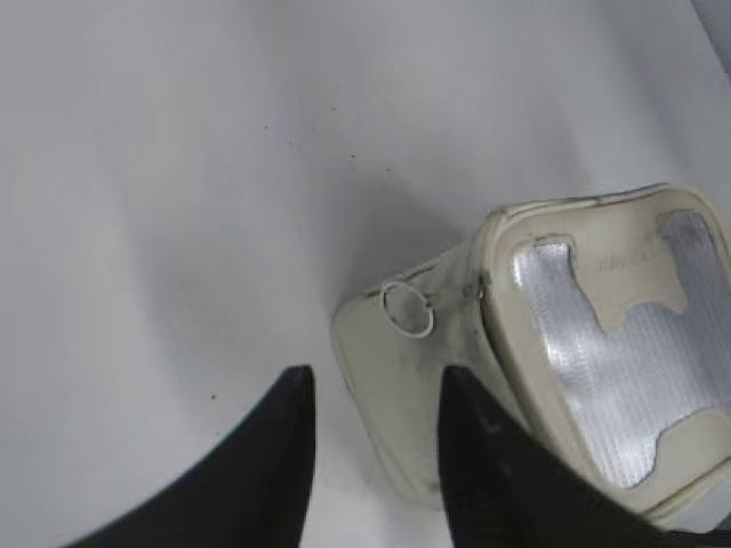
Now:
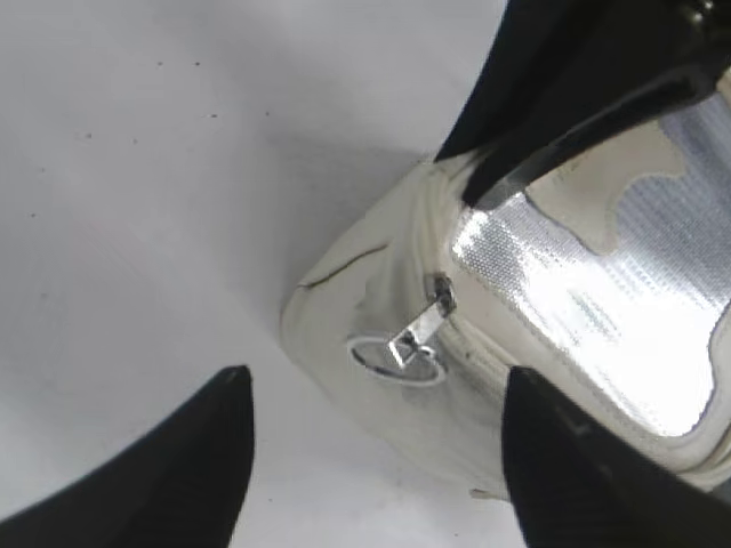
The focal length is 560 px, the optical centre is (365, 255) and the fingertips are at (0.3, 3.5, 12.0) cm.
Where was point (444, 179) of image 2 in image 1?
[505, 215]
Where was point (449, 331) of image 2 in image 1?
[474, 312]
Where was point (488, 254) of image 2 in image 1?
[533, 287]
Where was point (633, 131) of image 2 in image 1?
[658, 267]
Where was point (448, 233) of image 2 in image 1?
[503, 253]
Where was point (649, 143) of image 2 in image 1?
[666, 279]
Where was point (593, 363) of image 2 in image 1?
[576, 403]
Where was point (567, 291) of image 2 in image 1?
[573, 343]
